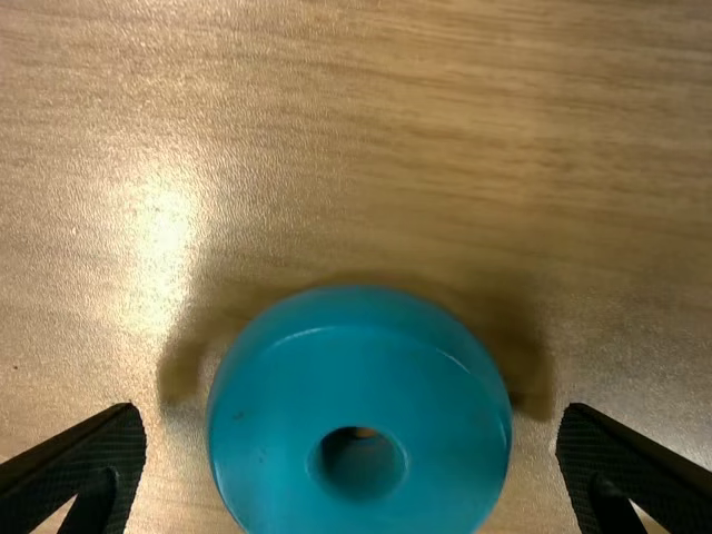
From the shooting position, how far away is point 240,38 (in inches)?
3.09

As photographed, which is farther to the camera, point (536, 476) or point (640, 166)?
point (536, 476)

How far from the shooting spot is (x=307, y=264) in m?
0.091

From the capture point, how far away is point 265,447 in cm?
8.1

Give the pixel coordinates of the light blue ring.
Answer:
[279,435]

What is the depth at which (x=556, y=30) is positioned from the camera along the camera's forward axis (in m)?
0.076

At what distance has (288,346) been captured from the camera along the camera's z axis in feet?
0.248

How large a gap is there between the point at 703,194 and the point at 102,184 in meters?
0.120

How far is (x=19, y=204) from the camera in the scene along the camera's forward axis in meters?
0.089

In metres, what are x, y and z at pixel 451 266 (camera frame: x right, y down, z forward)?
(0.021, -0.001, 0.090)

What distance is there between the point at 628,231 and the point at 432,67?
51 millimetres

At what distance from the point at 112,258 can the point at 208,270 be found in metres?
0.021

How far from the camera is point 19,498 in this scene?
0.062m

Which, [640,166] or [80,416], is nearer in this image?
[640,166]

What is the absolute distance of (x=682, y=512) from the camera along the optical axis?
6.0cm

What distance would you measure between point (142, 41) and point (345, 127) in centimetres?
4.1

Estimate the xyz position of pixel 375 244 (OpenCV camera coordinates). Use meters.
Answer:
(0.005, -0.005, 0.089)
